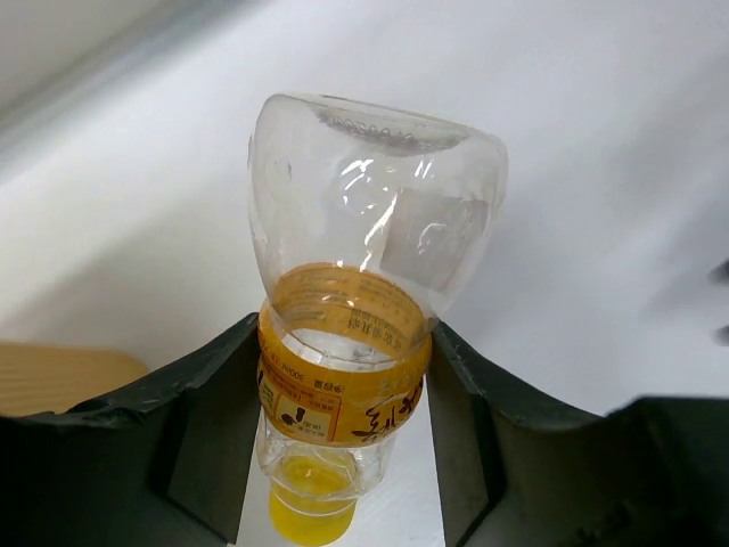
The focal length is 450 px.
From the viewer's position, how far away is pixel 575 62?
403 mm

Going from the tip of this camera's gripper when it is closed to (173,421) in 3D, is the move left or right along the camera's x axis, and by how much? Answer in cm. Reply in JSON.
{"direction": "left", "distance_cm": 2.6}

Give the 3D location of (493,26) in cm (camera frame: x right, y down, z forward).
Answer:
(12.0, -23.3, 41.2)

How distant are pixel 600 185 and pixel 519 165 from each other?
0.071m

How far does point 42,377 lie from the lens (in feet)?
0.765

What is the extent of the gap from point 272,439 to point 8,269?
38.1 cm

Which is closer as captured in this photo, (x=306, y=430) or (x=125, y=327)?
(x=306, y=430)

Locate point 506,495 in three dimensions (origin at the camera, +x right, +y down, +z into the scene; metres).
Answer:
(0.020, 0.031, 0.064)

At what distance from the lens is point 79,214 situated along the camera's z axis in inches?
15.42

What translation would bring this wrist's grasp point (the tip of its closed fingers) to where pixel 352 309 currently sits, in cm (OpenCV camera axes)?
(0.3, -0.8, -3.2)

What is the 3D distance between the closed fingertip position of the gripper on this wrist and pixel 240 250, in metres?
0.256

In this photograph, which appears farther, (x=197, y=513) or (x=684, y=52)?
(x=684, y=52)

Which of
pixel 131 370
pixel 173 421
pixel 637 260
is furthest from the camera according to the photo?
pixel 637 260

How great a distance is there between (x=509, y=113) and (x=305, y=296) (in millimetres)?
346

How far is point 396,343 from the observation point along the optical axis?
0.384 ft

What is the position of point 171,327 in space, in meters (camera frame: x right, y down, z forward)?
(-0.161, 0.042, 0.372)

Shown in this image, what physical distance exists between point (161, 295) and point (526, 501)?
1.219ft

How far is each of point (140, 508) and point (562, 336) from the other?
1.155 ft

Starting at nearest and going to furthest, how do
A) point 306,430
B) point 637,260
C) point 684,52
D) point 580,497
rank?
1. point 580,497
2. point 306,430
3. point 637,260
4. point 684,52

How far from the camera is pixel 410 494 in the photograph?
344 mm

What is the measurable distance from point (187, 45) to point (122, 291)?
0.239 m

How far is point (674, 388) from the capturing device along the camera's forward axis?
35.1cm

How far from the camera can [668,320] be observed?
1.182ft

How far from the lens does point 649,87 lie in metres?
0.396

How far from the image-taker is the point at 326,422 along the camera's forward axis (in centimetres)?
11.6

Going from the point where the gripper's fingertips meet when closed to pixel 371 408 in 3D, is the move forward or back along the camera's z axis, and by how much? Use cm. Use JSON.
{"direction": "back", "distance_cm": 3.4}

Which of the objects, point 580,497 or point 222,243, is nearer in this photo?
point 580,497
